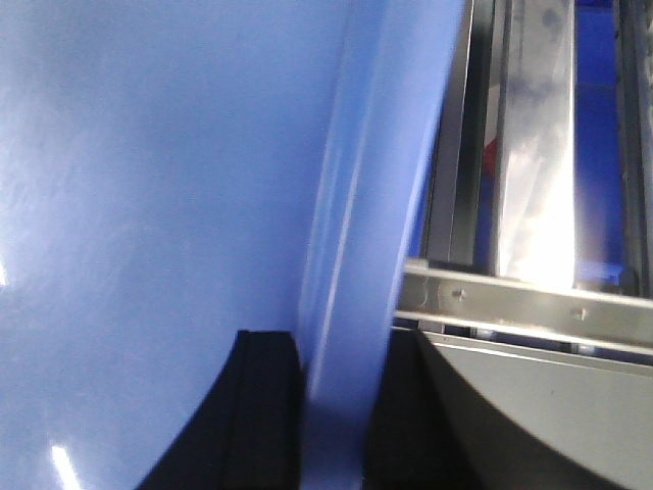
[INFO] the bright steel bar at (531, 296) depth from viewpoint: 22 cm
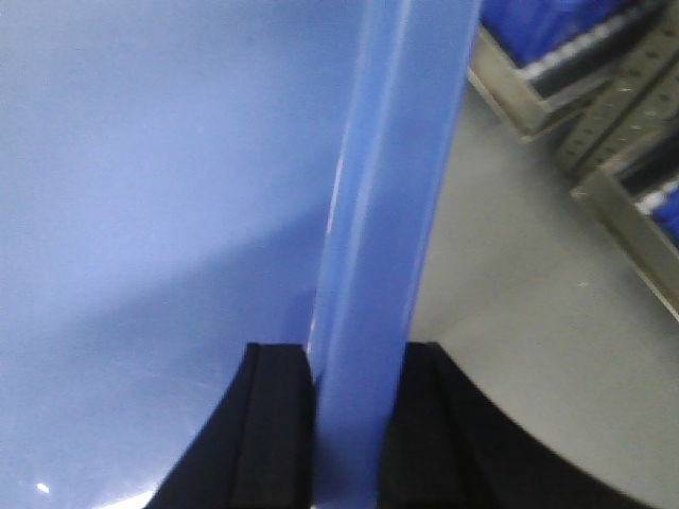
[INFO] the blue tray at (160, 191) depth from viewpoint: 17 cm
